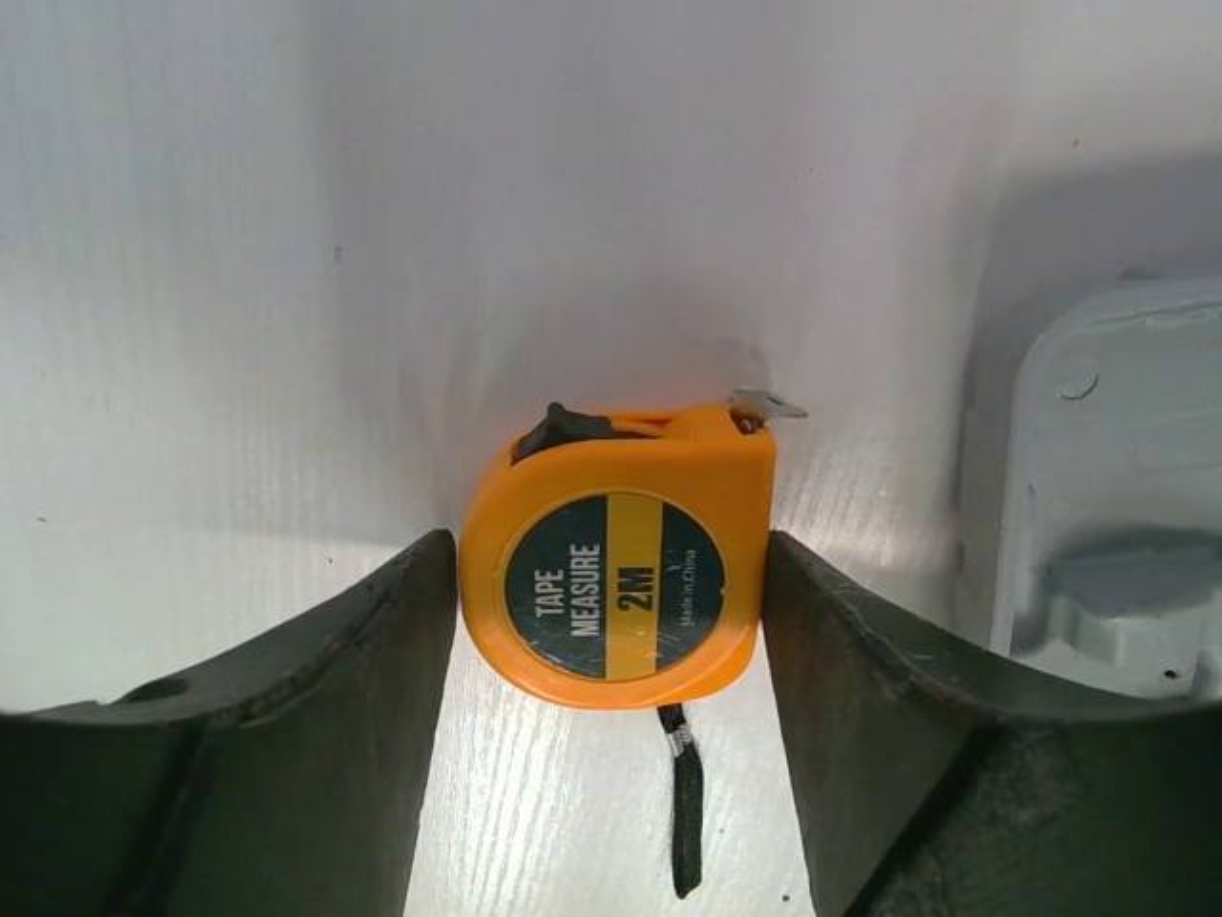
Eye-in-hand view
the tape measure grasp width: 53 mm
